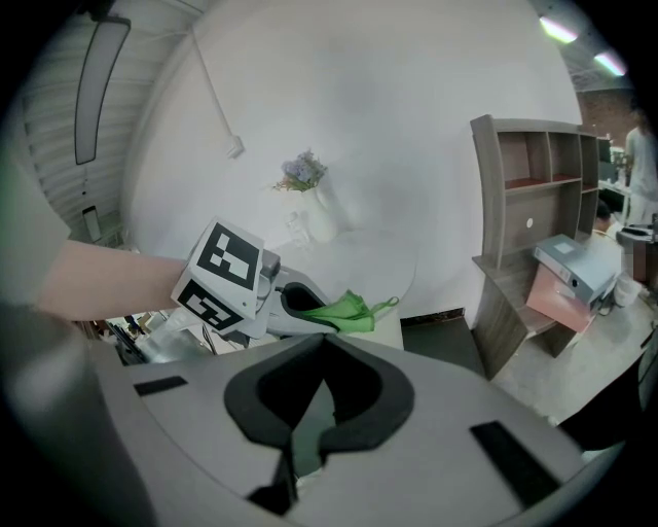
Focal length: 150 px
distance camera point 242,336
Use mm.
138 mm
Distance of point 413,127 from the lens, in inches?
17.0 in
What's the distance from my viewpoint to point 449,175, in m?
0.474 m
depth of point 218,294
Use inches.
3.8 in
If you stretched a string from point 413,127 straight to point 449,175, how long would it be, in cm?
23.3 cm
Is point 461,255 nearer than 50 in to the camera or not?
yes
